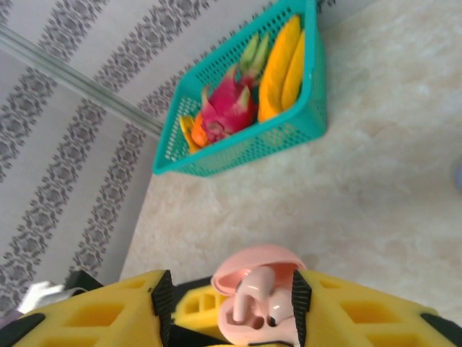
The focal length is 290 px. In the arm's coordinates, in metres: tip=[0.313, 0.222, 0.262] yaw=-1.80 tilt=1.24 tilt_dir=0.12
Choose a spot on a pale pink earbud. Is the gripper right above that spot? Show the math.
Pale pink earbud: at (257, 285)
Going straight down, the gripper lands at: (444, 346)
Gap right in the image ~ -0.019 m
Gap up in the image ~ 0.010 m
Image right, in the arm's axes = (cos(yaw), sin(yaw)) = (cos(-1.80), sin(-1.80)) = (-0.227, -0.974)
Image up, in the arm's axes = (-sin(yaw), cos(yaw)) = (0.974, -0.227)
Move = gap right * image right + gap up * image up = -0.019 * (-0.227, -0.974) + 0.010 * (0.974, -0.227) = (0.014, 0.016) m
Goal = tip + move = (0.313, 0.222) + (0.014, 0.016) = (0.327, 0.238) m
Distance to move = sqrt(0.014**2 + 0.016**2) = 0.021 m
Lined up (within 0.02 m)? 0.021 >= 0.02, so no
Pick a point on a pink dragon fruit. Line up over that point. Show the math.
Pink dragon fruit: at (229, 110)
Going straight down, the gripper lands at: (444, 346)
Gap right in the image ~ -0.159 m
Gap up in the image ~ 0.357 m
Image right, in the arm's axes = (cos(yaw), sin(yaw)) = (cos(-1.80), sin(-1.80)) = (-0.227, -0.974)
Image up, in the arm's axes = (-sin(yaw), cos(yaw)) = (0.974, -0.227)
Move = gap right * image right + gap up * image up = -0.159 * (-0.227, -0.974) + 0.357 * (0.974, -0.227) = (0.384, 0.074) m
Goal = tip + move = (0.313, 0.222) + (0.384, 0.074) = (0.697, 0.296) m
Distance to move = sqrt(0.384**2 + 0.074**2) = 0.391 m
Lined up to begin with (within 0.02 m)? 0.391 >= 0.02, so no
